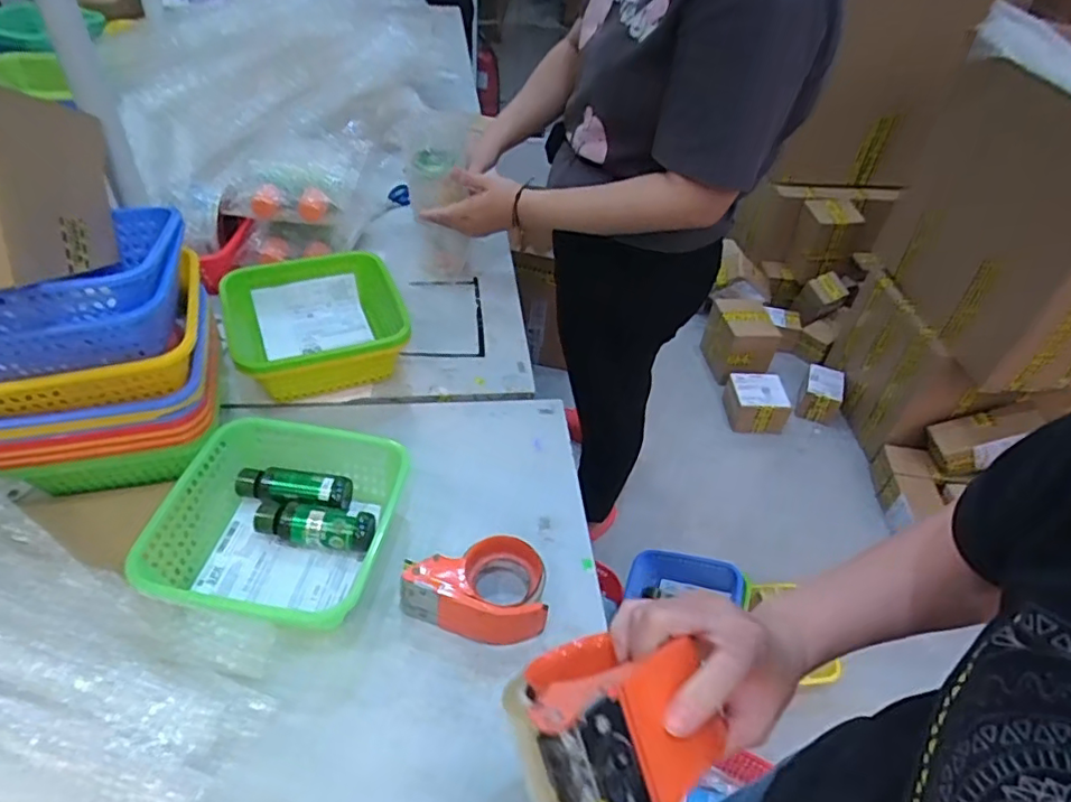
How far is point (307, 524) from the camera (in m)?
0.68
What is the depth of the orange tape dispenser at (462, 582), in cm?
65.7
